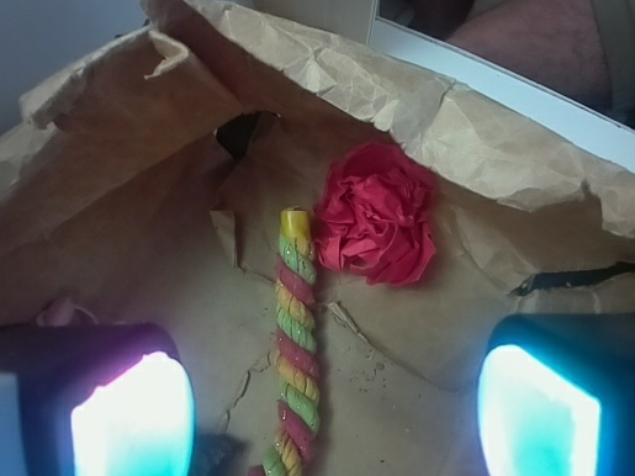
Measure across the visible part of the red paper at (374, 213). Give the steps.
Actual size ≈ 6.2 cm
Edge pixels: (374, 142), (374, 284)
Apparent size = 284 − 142 = 142 px
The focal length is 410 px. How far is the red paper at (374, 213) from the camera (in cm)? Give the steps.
Depth = focal length × actual size ÷ apparent size = 410 × 6.2 ÷ 142 = 17.9 cm
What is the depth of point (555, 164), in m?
0.095
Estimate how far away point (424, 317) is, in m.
0.194
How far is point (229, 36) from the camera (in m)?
0.092
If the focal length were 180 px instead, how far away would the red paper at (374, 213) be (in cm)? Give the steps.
Depth = focal length × actual size ÷ apparent size = 180 × 6.2 ÷ 142 = 7.9 cm
